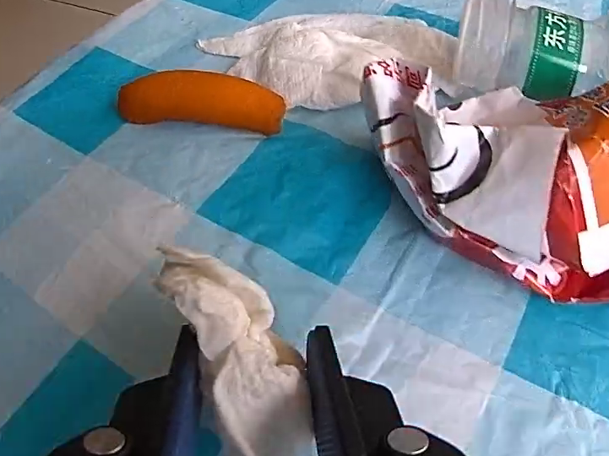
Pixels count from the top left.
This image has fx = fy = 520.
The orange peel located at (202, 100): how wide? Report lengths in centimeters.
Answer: Somewhere near 2.0 cm.
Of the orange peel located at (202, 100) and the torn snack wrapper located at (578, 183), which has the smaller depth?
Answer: The nearer one is the torn snack wrapper.
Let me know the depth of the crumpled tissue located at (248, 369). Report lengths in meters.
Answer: The camera is 0.107 m from the crumpled tissue located at (248, 369).
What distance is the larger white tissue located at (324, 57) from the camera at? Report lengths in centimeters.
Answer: Roughly 20.0 cm.
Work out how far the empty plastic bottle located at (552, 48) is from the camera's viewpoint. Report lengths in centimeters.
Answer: About 15.6 cm.
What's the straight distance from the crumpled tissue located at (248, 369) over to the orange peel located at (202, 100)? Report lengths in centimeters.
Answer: Approximately 11.4 cm.
